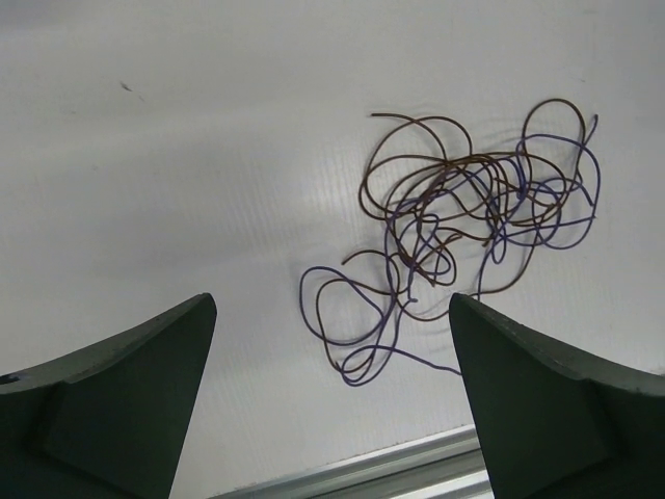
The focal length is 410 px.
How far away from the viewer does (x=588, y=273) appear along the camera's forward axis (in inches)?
11.31

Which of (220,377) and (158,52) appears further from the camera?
(220,377)

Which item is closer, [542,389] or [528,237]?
[542,389]

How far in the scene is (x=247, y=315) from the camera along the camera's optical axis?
0.27 m

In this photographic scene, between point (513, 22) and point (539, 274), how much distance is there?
17.1 cm

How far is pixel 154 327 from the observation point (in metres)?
0.11

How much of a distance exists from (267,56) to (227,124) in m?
0.05

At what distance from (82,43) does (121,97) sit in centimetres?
3.5

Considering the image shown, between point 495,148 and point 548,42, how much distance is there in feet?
0.26

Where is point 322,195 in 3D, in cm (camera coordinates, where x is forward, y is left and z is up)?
(26.0, -0.2, 4.3)

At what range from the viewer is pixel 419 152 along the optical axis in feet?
0.86

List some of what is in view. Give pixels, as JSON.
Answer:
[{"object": "cables", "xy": [447, 187]}]

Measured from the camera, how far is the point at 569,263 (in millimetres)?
285

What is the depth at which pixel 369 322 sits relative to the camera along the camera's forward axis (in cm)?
27.7

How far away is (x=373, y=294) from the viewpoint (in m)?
0.27

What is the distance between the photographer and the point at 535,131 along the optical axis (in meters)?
0.27

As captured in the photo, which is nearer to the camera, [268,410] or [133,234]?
[133,234]

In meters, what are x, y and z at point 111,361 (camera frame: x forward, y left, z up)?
(0.086, 0.044, -0.021)
